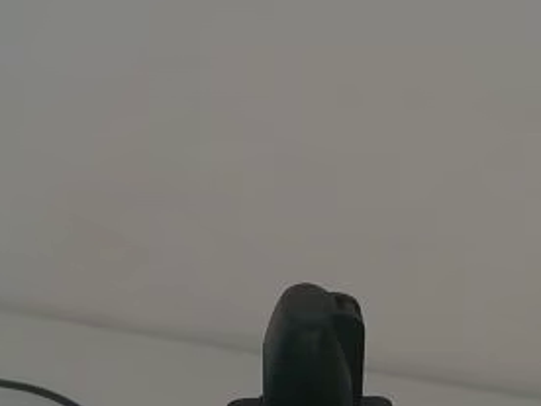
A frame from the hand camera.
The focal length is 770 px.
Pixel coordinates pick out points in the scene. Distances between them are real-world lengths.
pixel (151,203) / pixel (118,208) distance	3 cm
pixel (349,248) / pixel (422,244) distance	5 cm
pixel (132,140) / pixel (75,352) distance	16 cm
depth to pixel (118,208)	57 cm
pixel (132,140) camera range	54 cm
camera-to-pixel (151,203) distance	56 cm
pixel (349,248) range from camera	52 cm
